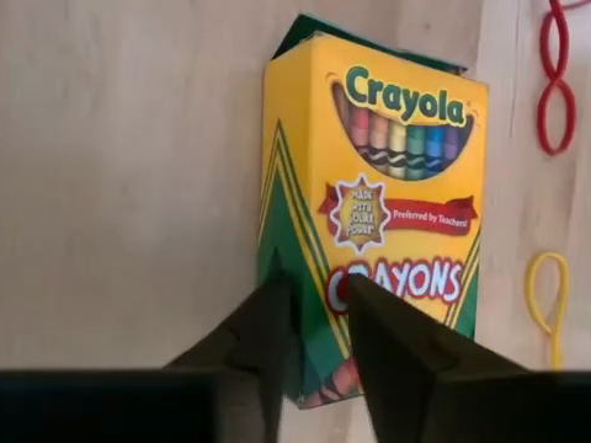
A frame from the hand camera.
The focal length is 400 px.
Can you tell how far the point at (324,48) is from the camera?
0.099 meters from the camera.
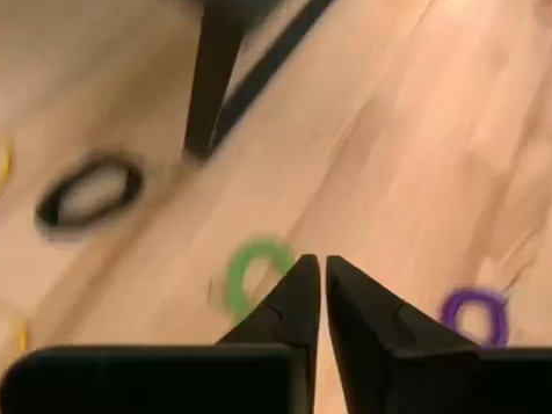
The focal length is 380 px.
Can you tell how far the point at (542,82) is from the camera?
0.355 meters from the camera.
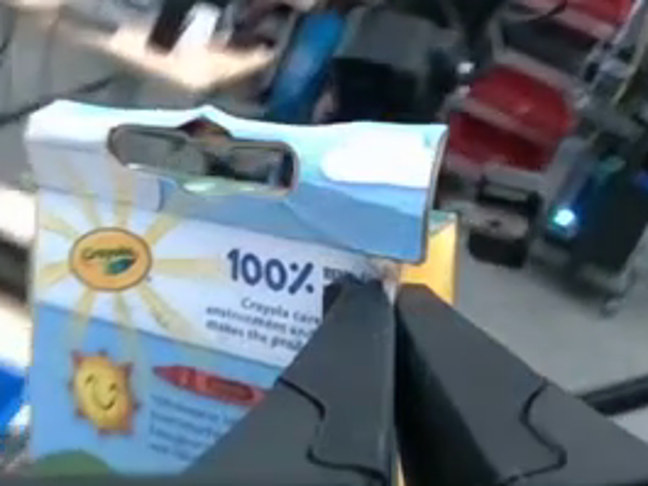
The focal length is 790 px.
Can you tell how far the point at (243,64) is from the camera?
2.150 meters from the camera.
